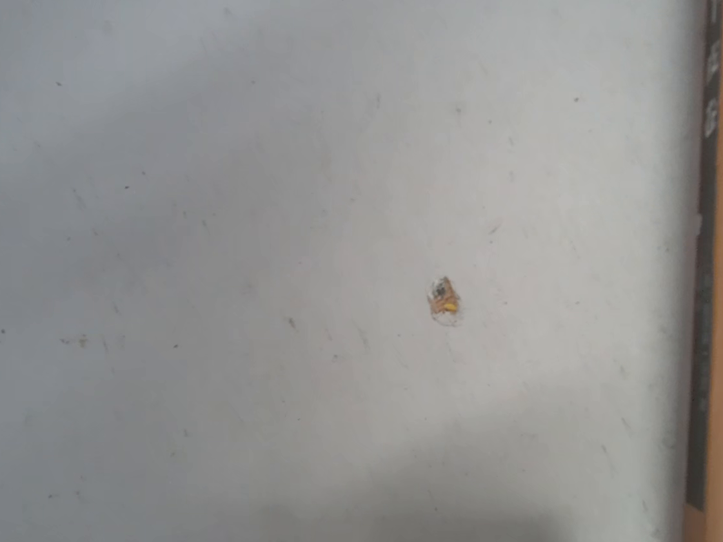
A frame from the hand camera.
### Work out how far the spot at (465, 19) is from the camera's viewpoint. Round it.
13 centimetres, roughly.

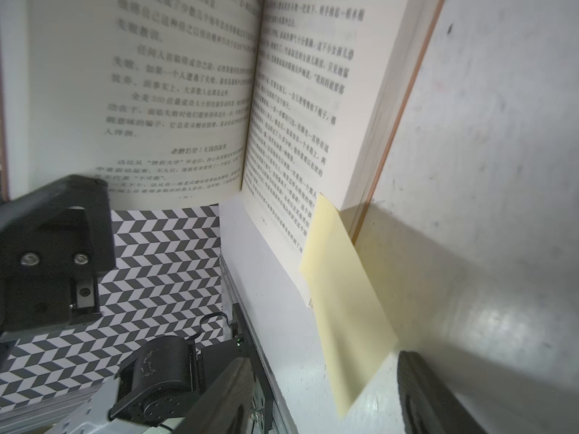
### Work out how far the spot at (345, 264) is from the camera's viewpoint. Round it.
11 centimetres, roughly.

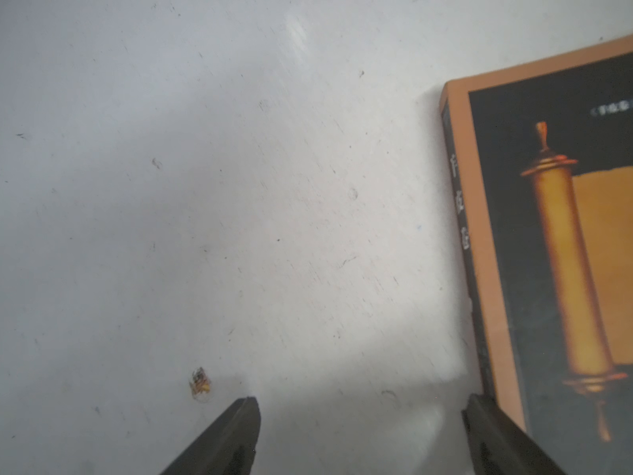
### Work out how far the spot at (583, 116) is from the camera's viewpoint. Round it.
10 centimetres, roughly.

